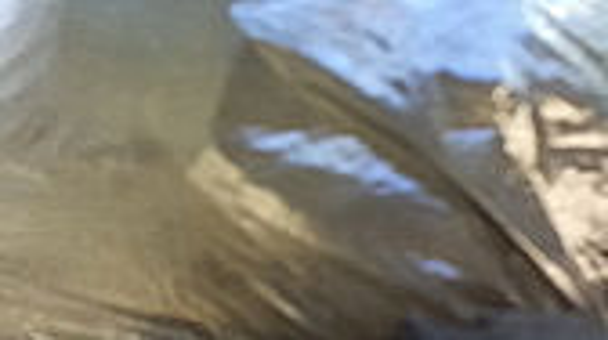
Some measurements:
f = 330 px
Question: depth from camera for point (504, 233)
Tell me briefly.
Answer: About 23.5 centimetres.

